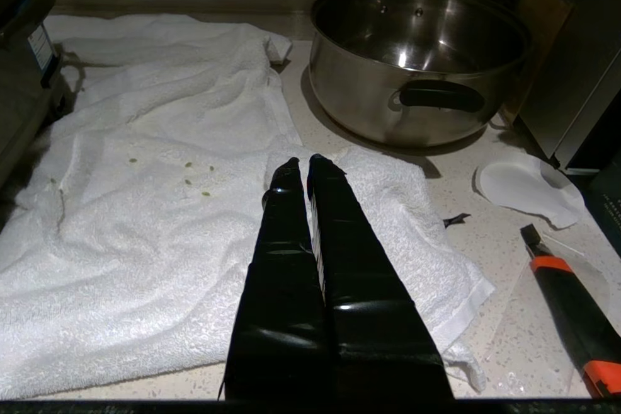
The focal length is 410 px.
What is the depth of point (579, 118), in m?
0.404
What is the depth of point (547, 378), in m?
0.309
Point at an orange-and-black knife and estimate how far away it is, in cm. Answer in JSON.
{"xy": [579, 313], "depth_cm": 33.2}
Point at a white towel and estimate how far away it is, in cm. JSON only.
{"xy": [125, 225], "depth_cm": 37.9}
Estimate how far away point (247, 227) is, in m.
0.381
